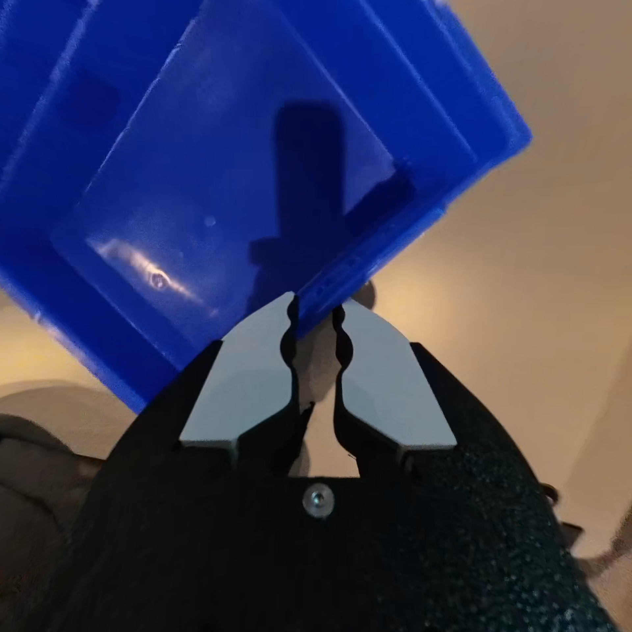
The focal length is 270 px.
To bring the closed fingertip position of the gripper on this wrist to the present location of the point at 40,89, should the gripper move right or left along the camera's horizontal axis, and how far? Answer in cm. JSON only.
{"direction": "left", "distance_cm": 15.6}

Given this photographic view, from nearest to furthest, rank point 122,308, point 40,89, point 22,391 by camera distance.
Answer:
point 40,89 → point 122,308 → point 22,391

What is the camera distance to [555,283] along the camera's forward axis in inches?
7.58

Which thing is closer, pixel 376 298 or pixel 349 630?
pixel 349 630

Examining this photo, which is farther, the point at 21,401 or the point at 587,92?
the point at 21,401

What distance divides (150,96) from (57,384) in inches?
12.12

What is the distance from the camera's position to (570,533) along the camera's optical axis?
0.249 metres

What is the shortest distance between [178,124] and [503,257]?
25.5cm

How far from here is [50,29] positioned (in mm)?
134

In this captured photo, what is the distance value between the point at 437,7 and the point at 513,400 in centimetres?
25.3

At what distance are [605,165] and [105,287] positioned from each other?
0.380 m

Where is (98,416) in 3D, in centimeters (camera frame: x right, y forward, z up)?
(-24.7, 30.1, -11.4)

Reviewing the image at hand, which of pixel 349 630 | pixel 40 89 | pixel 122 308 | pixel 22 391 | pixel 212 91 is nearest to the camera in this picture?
pixel 349 630

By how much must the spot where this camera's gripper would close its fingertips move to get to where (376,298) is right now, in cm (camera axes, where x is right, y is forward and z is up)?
(4.9, 7.2, 0.5)

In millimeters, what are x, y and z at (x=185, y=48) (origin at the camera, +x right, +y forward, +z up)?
(-88, 179, 180)

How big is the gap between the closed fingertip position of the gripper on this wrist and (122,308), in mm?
192

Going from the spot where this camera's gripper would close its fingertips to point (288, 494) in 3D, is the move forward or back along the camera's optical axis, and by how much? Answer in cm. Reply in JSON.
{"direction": "back", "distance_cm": 9.3}

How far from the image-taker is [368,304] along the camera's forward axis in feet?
0.714

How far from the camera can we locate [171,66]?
0.599ft

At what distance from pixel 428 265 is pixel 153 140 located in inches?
8.92

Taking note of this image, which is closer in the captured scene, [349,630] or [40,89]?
[349,630]

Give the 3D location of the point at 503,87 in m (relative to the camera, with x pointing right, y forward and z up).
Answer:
(0.115, 0.163, 0.141)

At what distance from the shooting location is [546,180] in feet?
0.577

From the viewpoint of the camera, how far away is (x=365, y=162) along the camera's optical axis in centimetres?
18.5

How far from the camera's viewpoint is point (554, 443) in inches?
8.95

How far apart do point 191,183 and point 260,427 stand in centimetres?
20.6

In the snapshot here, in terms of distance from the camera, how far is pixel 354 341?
0.094 metres
